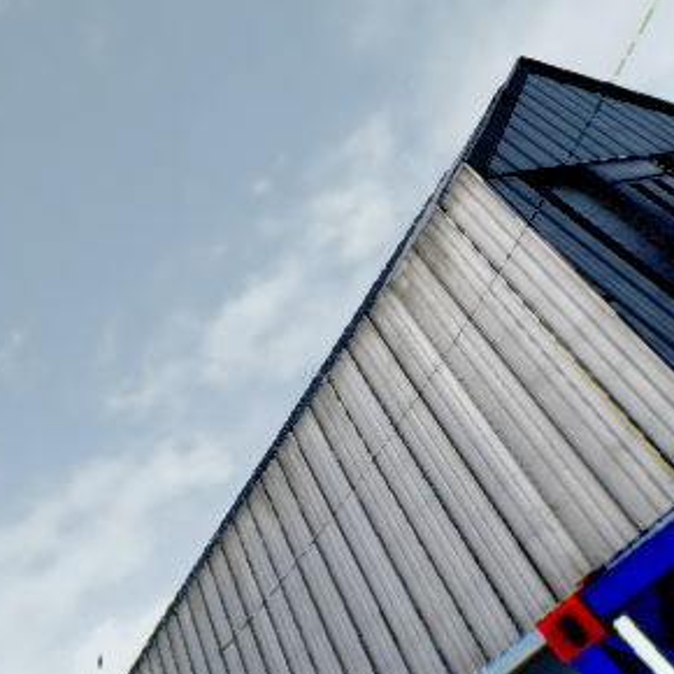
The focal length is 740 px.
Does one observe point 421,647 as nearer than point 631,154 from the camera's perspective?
Yes

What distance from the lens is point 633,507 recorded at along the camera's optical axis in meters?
17.5

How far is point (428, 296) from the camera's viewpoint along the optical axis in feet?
70.4

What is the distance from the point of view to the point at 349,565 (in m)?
24.9

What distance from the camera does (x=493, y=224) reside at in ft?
64.1

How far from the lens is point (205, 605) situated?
1276 inches

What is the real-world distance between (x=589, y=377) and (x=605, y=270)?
3206 mm

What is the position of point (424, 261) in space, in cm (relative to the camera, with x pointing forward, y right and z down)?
(2150, 230, -225)

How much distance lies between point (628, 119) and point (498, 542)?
61.2 ft

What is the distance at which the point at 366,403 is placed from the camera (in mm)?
23825

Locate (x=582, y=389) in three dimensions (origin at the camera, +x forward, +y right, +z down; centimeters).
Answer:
(1813, 517, 92)

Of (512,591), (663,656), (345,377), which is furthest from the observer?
(345,377)

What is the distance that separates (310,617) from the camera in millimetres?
26722

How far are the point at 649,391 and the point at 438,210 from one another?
22.6 feet

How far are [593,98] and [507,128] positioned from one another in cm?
886

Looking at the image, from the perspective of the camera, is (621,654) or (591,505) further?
(591,505)

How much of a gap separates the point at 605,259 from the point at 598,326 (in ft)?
10.3

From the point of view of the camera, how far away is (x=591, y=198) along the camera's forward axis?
24218 mm

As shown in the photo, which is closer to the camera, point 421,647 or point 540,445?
point 540,445

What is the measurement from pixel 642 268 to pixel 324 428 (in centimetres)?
1067

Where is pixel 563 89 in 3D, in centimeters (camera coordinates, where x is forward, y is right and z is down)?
(3047, 881, -1001)

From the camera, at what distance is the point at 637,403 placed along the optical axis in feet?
56.4

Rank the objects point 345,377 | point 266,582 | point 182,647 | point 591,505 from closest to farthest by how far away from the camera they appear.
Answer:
point 591,505 → point 345,377 → point 266,582 → point 182,647
